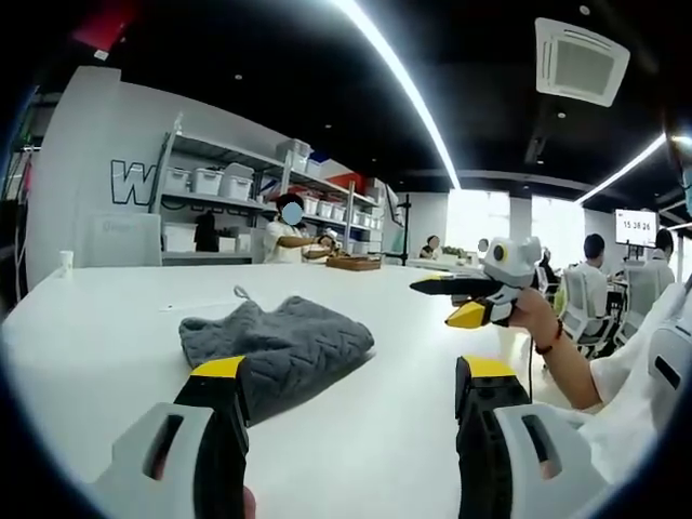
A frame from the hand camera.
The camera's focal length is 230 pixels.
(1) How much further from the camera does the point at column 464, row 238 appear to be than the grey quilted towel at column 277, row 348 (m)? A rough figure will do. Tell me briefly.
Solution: By about 4.8 metres.
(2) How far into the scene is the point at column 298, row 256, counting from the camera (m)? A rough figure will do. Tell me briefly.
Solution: It's 1.8 metres away.
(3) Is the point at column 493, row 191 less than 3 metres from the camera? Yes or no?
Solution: No.
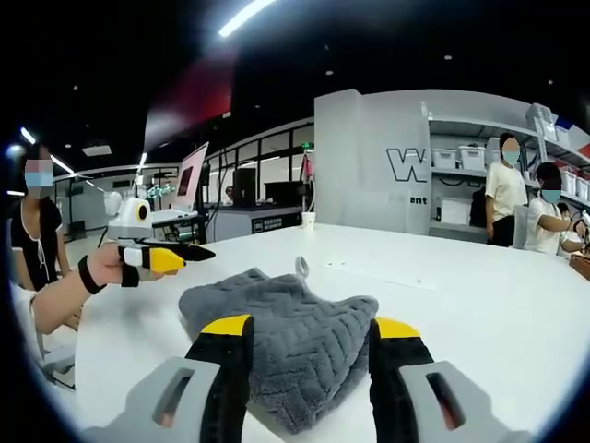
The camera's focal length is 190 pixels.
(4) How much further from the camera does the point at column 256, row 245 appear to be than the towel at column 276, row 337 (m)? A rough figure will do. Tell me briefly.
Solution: By about 0.5 metres.
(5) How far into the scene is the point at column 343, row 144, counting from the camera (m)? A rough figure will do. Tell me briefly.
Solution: It's 2.5 metres away.
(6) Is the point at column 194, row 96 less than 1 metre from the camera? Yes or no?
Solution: Yes.
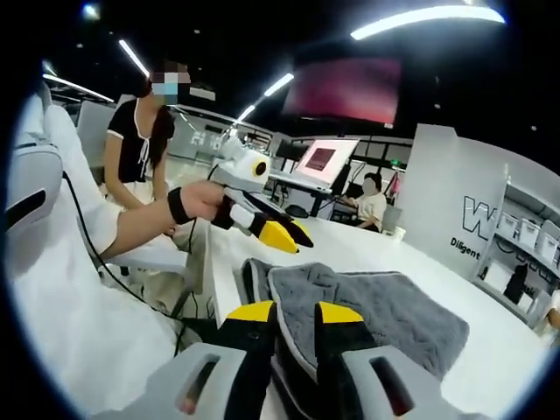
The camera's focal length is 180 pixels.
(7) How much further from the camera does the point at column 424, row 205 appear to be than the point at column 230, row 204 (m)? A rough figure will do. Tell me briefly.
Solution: By about 1.9 metres.
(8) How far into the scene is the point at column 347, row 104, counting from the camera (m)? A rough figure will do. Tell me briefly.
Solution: It's 0.6 metres away.
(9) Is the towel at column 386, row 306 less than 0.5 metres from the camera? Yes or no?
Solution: Yes.
